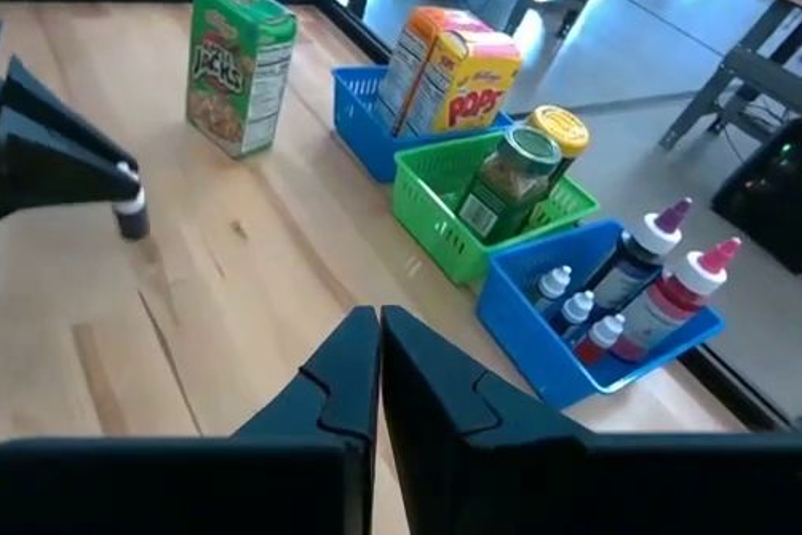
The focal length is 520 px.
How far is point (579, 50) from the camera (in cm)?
336.3
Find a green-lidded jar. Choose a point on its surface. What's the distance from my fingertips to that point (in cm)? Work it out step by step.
Where the fingertips would meet: pixel (389, 333), depth ≈ 10.9 cm
Green-lidded jar: pixel (507, 189), depth ≈ 37.7 cm
Forward = object depth − fingertip depth = 37.7 − 10.9 = 26.8 cm
Right of the fingertips ≈ 11.1 cm
Down from the fingertips ≈ -5.9 cm
Straight-line distance = √(forward² + right² + down²) = √(26.8² + 11.1² + (-5.9)²) = 29.6 cm
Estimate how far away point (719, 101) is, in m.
2.835
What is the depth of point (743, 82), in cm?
242.6
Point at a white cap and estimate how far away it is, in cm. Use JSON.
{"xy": [553, 285], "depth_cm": 38.0}
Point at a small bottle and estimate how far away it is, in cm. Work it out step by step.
Pixel: (673, 297)
Opposite edges: (612, 352), (738, 241)
Span in the image = √((738 − 612)² + (352 − 241)²) = 168 px
Physical span ≈ 11.5 cm
Depth = focal length × physical span / span in the image = 520 × 11.5 / 168 = 35.6 cm
